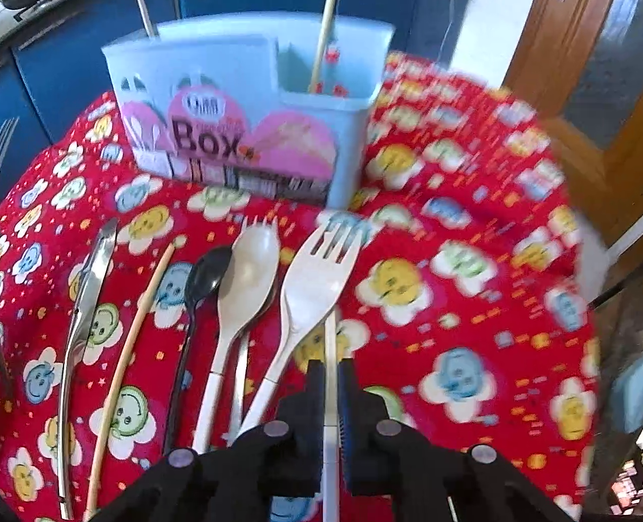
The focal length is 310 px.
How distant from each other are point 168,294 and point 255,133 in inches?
4.07

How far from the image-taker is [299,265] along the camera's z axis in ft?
0.521

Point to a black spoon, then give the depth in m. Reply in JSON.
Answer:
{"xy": [206, 273], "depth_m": 0.150}

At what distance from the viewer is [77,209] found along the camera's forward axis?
194 millimetres

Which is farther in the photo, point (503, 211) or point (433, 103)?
point (433, 103)

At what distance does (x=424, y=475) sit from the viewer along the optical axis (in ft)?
0.178

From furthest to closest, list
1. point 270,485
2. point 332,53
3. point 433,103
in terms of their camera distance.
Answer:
point 433,103, point 332,53, point 270,485

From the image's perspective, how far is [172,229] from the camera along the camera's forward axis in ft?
0.592

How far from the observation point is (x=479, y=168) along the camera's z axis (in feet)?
0.760

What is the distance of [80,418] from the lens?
0.113 metres

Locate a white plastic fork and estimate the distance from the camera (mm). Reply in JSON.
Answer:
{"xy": [322, 268], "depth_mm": 159}

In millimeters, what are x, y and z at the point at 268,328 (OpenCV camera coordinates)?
(-27, 34, 150)

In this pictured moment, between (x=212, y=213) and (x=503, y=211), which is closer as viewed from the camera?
(x=212, y=213)

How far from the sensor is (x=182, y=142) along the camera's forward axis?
0.600 ft

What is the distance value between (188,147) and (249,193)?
0.179ft

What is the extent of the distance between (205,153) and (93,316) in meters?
0.125

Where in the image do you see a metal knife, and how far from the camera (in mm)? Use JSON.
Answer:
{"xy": [85, 303], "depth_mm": 145}

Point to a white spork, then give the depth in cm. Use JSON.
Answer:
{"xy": [246, 268], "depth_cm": 15.4}

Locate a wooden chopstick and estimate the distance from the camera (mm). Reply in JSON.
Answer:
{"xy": [129, 340], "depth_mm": 137}

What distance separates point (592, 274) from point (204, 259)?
139.3 centimetres

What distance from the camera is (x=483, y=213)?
0.701ft

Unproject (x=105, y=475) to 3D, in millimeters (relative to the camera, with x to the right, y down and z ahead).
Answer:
(-111, 104, 99)
